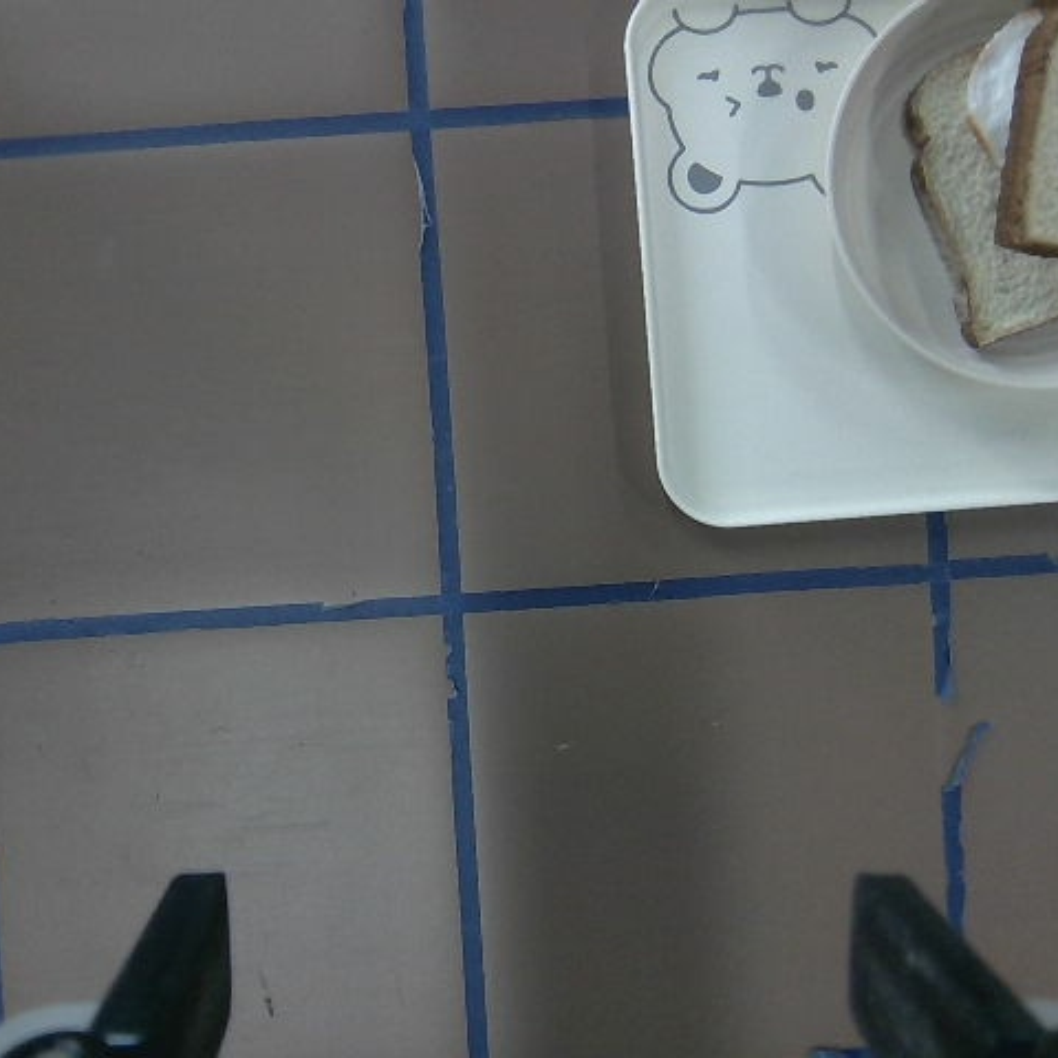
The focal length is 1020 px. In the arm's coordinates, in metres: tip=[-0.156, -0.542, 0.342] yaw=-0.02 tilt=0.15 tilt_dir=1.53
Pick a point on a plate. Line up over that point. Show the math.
Plate: pixel (867, 243)
Spot straight below the gripper: (484, 676)
Gap right in the image ~ 0.193 m
Gap up in the image ~ 0.209 m
Image right, in the arm's axes = (cos(yaw), sin(yaw)) = (cos(-0.02), sin(-0.02)) = (1.000, -0.020)
Image up, in the arm's axes = (-sin(yaw), cos(yaw)) = (0.020, 1.000)
Move = gap right * image right + gap up * image up = 0.193 * (1.000, -0.020) + 0.209 * (0.020, 1.000) = (0.197, 0.205) m
Goal = tip + move = (-0.156, -0.542) + (0.197, 0.205) = (0.041, -0.337) m
Length of the move = sqrt(0.197**2 + 0.205**2) = 0.284 m
Lined up already (within 0.02 m)? 0.284 >= 0.02, so no
